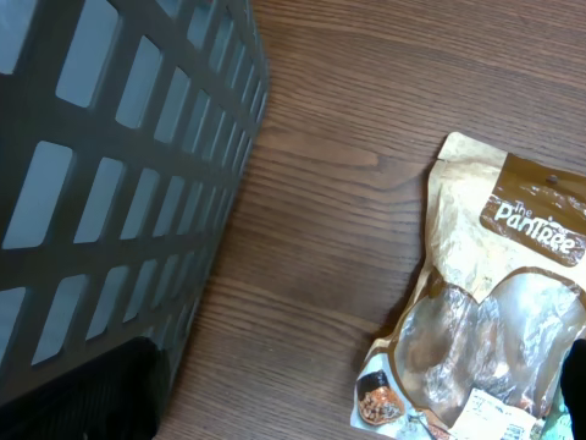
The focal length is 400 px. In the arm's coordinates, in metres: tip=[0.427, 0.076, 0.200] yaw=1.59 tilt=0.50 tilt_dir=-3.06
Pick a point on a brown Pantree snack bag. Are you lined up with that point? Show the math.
Brown Pantree snack bag: pixel (547, 240)
Where the gripper would land: (358, 278)
Offset right in the picture: about 0.126 m
Offset up in the picture: about 0.031 m
Picture right, in the arm's axes = (cos(yaw), sin(yaw)) = (cos(1.59), sin(1.59)) = (-0.019, 1.000)
Picture up, in the arm's axes = (-sin(yaw), cos(yaw)) = (-1.000, -0.019)
Move = offset right * picture right + offset up * picture up = 0.126 * (-0.019, 1.000) + 0.031 * (-1.000, -0.019) = (-0.033, 0.125) m
Target = tip + move = (0.427, 0.076) + (-0.033, 0.125) = (0.394, 0.201) m
Length of the move = sqrt((-0.033)^2 + 0.125^2) = 0.129 m
Lined up (within 0.02 m)? 0.129 >= 0.02, so no
